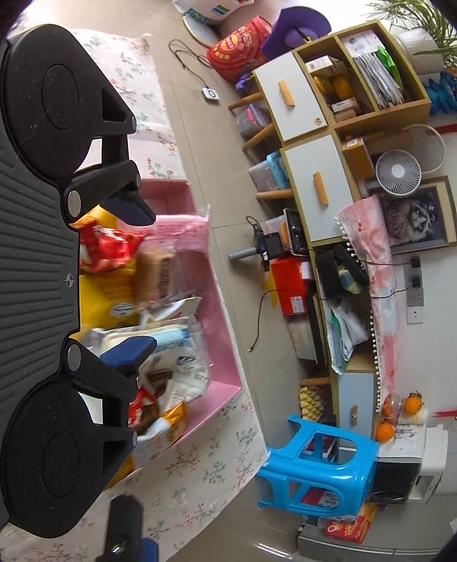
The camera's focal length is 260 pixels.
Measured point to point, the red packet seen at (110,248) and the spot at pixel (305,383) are 1.20 m apart.
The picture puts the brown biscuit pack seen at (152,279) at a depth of 0.20 m.
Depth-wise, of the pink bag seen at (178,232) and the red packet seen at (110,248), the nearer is the red packet.
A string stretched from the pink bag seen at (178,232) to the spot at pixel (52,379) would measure 0.20 m.
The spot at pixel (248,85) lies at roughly 0.92 m from the camera.
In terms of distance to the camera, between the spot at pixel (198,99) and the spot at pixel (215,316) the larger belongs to the spot at pixel (198,99).
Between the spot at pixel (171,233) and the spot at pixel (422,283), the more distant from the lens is the spot at pixel (422,283).
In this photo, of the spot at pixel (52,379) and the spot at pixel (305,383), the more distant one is the spot at pixel (305,383).
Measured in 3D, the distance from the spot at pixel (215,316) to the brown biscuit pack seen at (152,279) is 0.11 m.
